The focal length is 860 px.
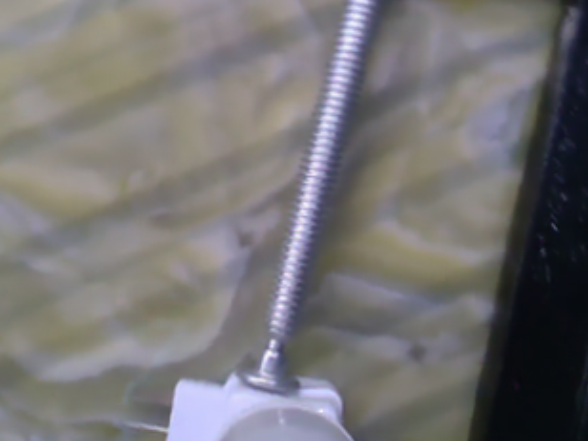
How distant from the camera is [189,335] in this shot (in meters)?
0.340

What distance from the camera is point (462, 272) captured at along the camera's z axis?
0.342 m

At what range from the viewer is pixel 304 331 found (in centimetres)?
34.0

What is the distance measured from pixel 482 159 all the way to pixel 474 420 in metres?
0.103

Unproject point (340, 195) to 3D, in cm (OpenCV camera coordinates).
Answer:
(1.9, -1.0, 34.1)

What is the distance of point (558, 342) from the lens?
33.0 cm

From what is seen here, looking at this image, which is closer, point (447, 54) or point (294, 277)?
point (294, 277)

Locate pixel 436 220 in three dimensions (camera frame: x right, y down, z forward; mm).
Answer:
(57, 0, 342)

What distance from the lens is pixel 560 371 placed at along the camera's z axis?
33.0cm

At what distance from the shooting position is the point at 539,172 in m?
0.332

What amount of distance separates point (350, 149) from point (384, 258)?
45 millimetres

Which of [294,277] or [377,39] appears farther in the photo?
[377,39]

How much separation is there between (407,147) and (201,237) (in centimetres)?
8.9

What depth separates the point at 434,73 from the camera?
1.124ft

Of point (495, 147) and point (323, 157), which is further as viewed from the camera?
point (495, 147)

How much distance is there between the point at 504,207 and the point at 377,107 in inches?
2.53

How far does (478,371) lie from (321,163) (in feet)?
0.343

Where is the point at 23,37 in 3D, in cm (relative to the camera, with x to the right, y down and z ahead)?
(-10.6, -7.2, 34.0)

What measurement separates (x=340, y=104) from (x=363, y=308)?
81 millimetres

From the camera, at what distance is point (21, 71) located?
0.340 meters

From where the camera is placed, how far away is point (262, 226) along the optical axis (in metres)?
0.340
